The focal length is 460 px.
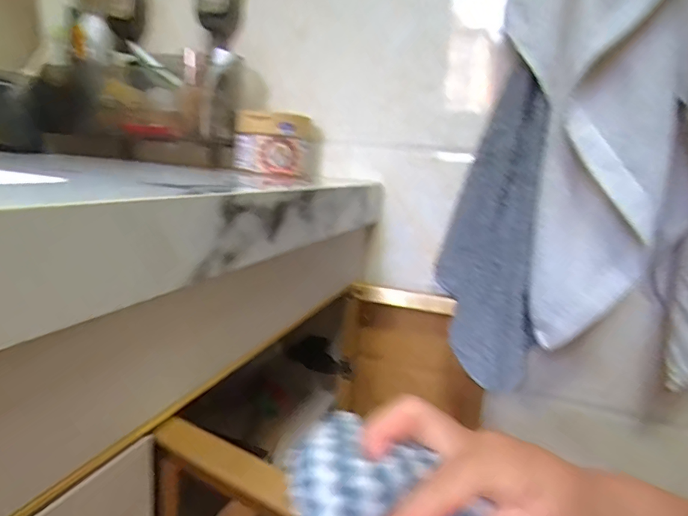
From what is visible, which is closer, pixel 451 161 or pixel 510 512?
pixel 510 512

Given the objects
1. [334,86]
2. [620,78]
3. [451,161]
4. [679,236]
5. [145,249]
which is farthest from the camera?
[334,86]

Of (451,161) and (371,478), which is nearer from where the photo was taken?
(371,478)

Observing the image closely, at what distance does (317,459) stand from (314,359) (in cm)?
47.2

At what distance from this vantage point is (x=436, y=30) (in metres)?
0.58

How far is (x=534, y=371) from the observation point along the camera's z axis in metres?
0.58

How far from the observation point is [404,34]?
2.000 feet

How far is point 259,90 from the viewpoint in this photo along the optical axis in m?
0.67

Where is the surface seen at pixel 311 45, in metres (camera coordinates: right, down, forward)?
(-0.047, -0.305, 0.654)

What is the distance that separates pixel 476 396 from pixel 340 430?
1.481 feet

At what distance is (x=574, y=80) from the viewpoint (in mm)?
440

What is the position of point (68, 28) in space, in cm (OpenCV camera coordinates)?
(-36.6, -30.5, 60.6)

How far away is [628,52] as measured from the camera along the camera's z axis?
376 mm

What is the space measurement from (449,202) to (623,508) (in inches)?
16.40

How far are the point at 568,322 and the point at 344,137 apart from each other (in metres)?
0.37

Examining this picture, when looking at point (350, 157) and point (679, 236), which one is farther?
point (350, 157)

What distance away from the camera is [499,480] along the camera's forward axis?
0.708 feet

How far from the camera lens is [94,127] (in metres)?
0.67

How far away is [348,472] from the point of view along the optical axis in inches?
7.83

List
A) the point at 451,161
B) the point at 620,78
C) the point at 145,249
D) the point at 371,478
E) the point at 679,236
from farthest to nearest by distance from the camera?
the point at 451,161 > the point at 679,236 > the point at 620,78 > the point at 145,249 > the point at 371,478

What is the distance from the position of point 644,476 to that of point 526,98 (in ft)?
1.56

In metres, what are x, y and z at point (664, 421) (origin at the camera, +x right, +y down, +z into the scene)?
(0.383, 0.196, 0.545)

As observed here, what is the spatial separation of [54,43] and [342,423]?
2.153 ft
